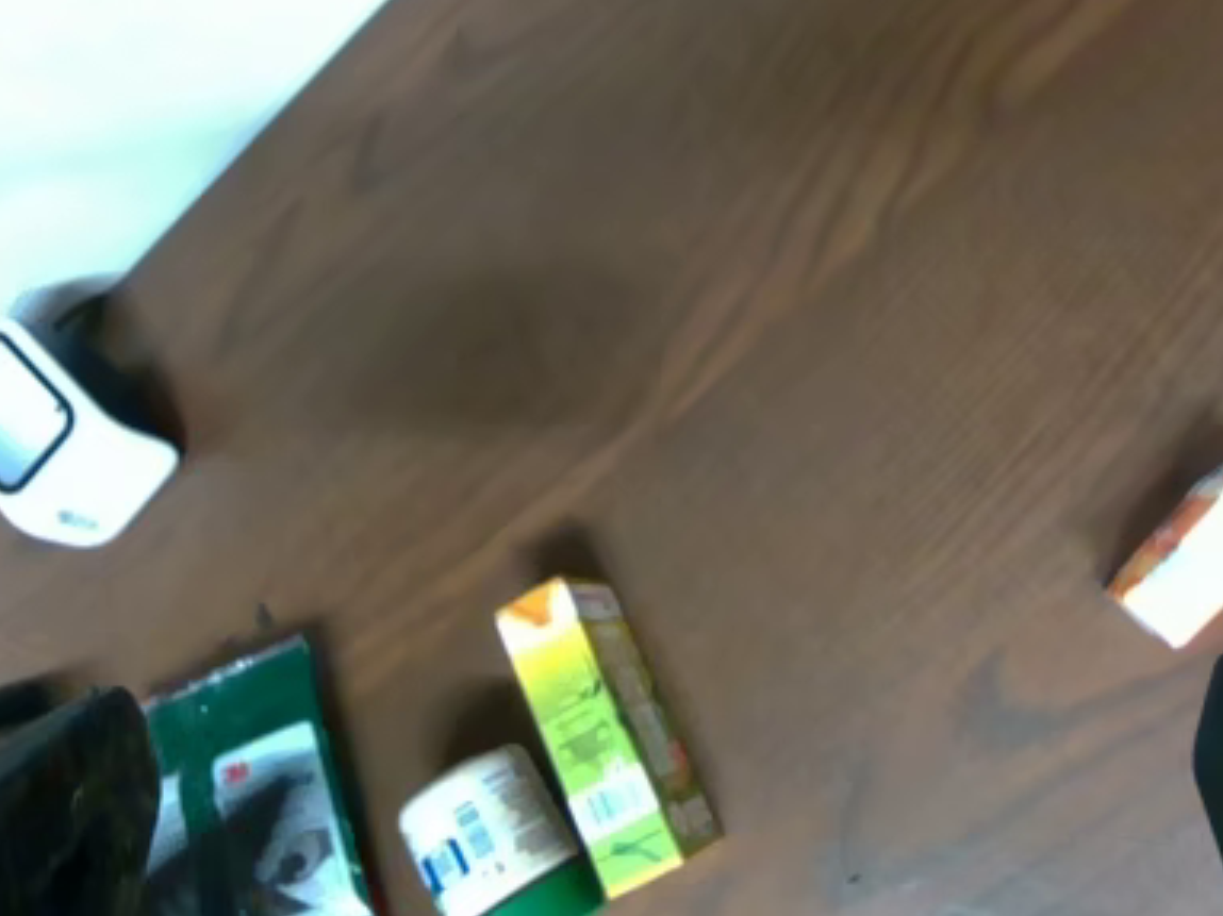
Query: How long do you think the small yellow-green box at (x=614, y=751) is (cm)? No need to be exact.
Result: 13 cm
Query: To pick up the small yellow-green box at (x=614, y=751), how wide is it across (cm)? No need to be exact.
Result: 5 cm
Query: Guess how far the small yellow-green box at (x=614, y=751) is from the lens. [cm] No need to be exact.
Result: 44 cm
